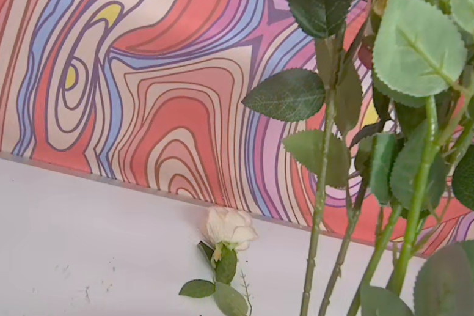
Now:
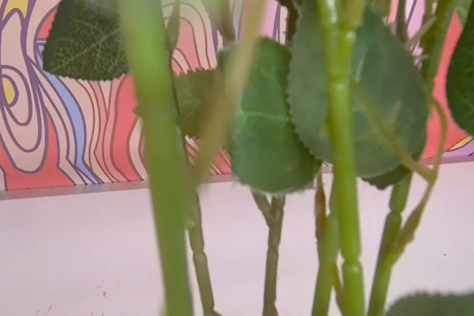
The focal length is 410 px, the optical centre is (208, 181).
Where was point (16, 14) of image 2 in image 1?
[103, 22]
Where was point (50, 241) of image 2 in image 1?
[70, 213]
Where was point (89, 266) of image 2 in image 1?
[102, 243]
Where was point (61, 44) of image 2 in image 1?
[263, 92]
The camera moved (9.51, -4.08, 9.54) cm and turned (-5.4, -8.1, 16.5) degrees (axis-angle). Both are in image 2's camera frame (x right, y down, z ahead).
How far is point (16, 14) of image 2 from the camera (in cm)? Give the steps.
Same point in image 1: (103, 22)
Lens distortion: small, but non-square pixels can throw off triangulation
Estimated depth ≈ 47.2 cm
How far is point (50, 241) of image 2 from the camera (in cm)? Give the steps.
Same point in image 1: (70, 213)
Lens distortion: small
Corrected for the turn = (70, 213) rotated by (5.4, 8.1, -16.5) degrees = (141, 203)
Disparity in x = 141 - 50 = 91 px
Pixels from centre = 141 - 208 = -67 px
Depth = (focal length * move right - pixels from centre * move ahead) / disparity = (410 * 9.51 - (-67) * 9.54) / 91 = (3899.1 - (-639.18)) / 91 = 4538.28 / 91 = 49.9 cm
